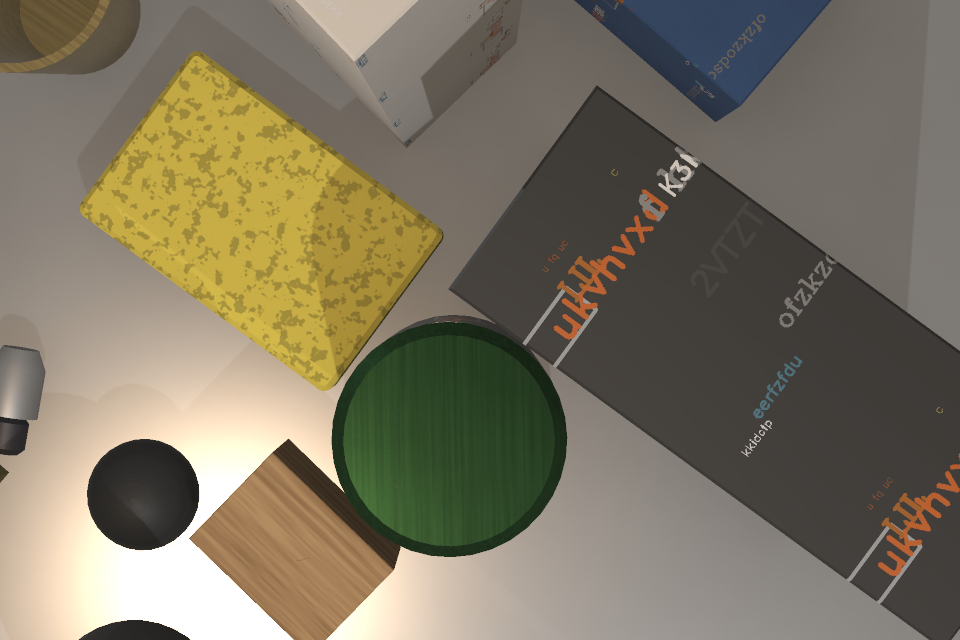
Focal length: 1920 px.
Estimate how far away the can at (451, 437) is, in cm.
60.5
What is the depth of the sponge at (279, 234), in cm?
68.1
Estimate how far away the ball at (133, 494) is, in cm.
66.9
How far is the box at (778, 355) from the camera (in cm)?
48.8
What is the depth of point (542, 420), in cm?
59.8
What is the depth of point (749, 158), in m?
0.706
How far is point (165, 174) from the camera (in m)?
0.682
